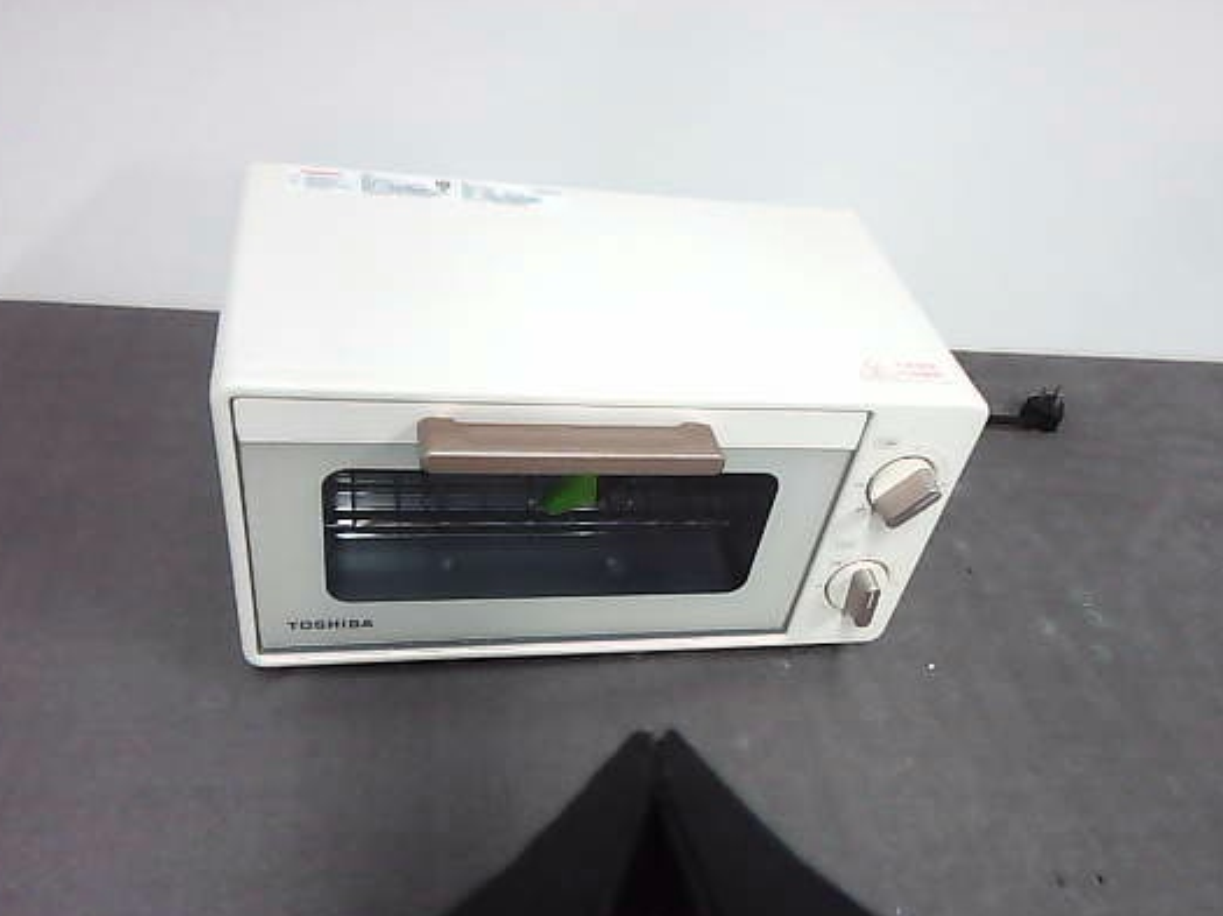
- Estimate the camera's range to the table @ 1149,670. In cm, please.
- 71.0 cm
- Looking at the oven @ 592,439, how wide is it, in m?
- 0.355 m
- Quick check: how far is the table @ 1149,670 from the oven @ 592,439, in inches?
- 17.8 in
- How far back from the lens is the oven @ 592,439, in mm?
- 465 mm
